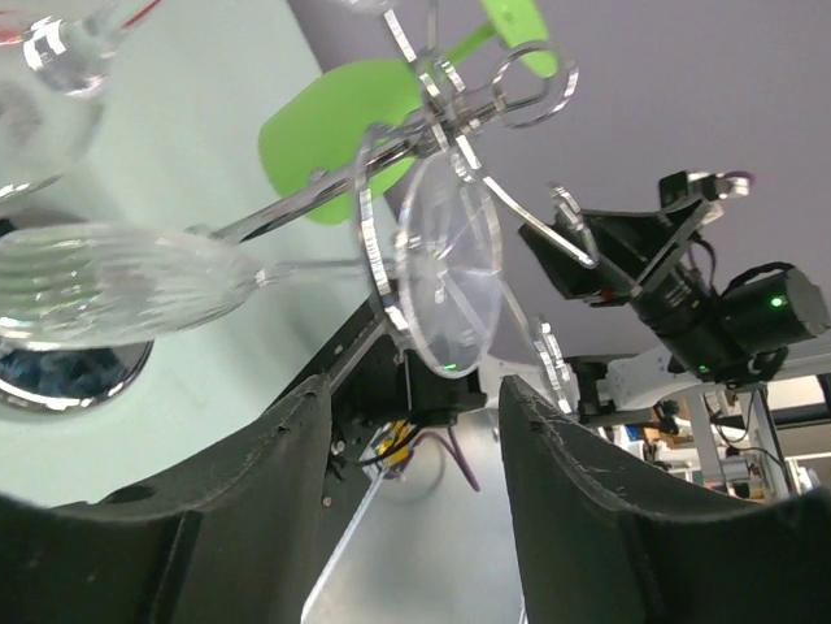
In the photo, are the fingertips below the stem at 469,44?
yes
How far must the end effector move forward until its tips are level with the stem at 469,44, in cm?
21.6 cm
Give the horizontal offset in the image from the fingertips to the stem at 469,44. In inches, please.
1.1 in to the right
